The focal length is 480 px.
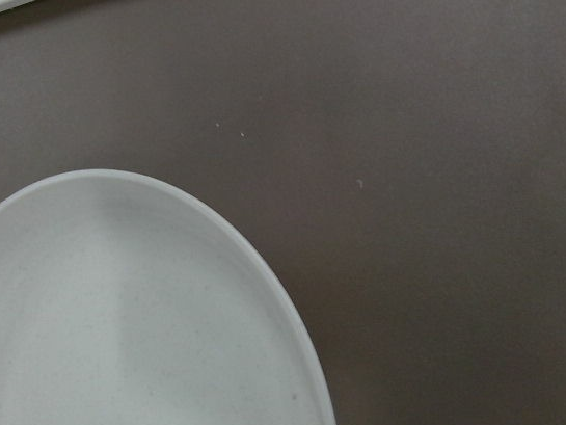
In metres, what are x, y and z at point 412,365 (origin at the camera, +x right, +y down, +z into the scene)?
(0.054, 0.064, 0.202)

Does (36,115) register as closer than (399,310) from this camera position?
No

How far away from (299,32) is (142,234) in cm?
12.2

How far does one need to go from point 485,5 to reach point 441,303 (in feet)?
0.431

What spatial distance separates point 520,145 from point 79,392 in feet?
0.711

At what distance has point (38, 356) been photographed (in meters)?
0.220

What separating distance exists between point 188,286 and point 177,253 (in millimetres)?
15

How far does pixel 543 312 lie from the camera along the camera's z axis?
18.9 cm

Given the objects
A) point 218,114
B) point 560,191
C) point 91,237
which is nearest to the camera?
point 560,191

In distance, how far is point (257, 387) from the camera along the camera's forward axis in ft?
0.644

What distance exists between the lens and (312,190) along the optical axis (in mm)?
223

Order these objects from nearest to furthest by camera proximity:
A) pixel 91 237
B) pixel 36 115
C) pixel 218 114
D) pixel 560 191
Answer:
pixel 560 191 → pixel 91 237 → pixel 218 114 → pixel 36 115

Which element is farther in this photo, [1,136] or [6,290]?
[1,136]

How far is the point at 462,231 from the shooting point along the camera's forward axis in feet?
0.660

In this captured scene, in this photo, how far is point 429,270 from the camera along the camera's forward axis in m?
0.204

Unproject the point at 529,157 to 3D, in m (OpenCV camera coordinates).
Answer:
(0.102, -0.023, 0.196)

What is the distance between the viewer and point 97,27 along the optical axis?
27.0 cm

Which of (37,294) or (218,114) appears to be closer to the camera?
(37,294)

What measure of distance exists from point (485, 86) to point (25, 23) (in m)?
0.262

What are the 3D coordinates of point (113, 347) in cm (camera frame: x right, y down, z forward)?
(-7.3, 5.8, 21.0)

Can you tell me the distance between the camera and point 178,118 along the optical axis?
248mm

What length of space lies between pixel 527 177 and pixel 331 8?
4.66 inches

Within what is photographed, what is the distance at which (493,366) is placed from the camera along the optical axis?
0.631 feet
